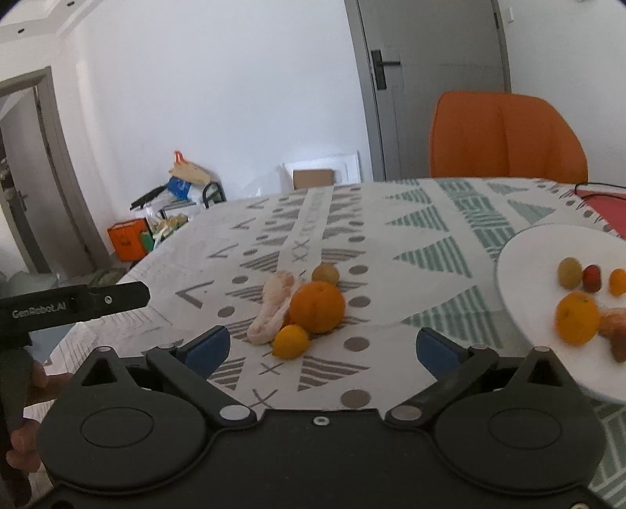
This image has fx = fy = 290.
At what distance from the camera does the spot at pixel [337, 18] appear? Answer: 1212 mm
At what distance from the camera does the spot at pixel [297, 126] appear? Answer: 1606 mm
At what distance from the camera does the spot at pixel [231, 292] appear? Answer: 295 mm
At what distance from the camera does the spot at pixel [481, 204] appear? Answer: 361 mm
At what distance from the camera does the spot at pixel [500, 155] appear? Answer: 635 mm
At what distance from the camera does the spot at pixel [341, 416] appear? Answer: 56 mm
